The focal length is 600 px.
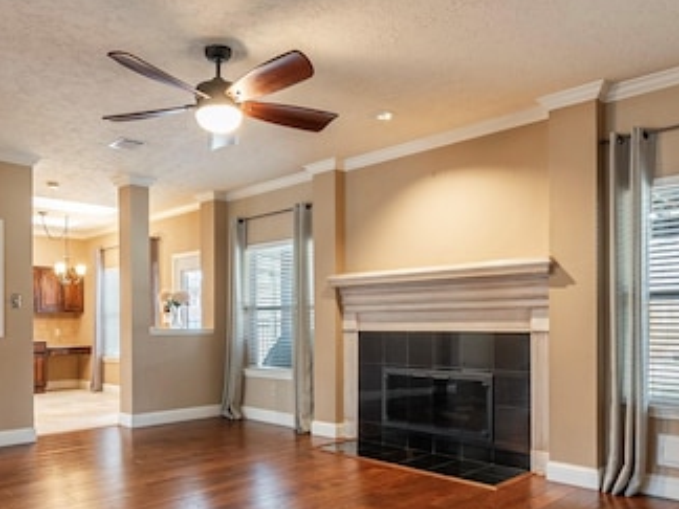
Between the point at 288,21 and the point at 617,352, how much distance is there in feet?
10.0

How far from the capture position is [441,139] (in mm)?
5616

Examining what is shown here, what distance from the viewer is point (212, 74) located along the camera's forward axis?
157 inches

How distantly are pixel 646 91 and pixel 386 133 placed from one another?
1921mm

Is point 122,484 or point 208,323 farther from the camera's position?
point 208,323

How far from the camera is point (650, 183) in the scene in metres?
4.44

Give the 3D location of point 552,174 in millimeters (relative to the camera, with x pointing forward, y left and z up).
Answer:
(4768, -1529, 554)

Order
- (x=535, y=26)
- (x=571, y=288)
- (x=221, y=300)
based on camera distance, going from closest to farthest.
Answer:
(x=535, y=26) → (x=571, y=288) → (x=221, y=300)

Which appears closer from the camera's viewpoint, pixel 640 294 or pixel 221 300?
pixel 640 294

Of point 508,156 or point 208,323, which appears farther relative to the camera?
point 208,323

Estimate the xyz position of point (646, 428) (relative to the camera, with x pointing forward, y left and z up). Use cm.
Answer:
(422, -203, -119)

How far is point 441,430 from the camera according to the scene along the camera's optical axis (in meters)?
5.44

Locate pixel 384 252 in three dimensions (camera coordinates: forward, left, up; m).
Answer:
(5.96, -0.40, -0.01)

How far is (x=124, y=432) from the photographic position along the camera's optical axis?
605cm

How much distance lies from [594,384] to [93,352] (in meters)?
8.31

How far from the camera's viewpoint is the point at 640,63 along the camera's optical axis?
4.28m

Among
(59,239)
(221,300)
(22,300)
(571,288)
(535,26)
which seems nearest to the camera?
(535,26)

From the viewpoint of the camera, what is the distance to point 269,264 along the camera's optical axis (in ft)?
23.4

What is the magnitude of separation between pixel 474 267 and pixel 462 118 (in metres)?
1.21

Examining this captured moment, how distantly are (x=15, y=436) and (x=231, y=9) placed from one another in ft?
14.7

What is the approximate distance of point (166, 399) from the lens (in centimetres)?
674

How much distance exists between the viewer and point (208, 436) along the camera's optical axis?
591 cm

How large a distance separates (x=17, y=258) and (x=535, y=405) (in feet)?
15.9
